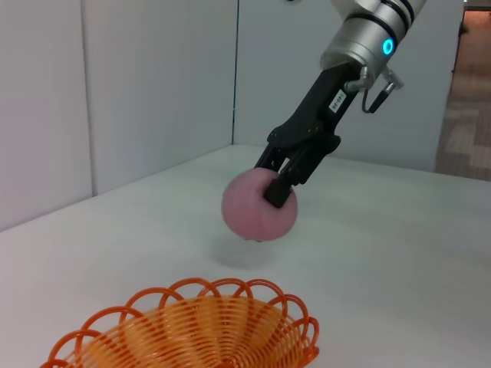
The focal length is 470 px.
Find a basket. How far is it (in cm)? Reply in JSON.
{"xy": [213, 330], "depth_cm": 31.6}
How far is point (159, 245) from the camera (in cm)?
47.9
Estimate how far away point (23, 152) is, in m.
0.502
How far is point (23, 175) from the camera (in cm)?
50.8
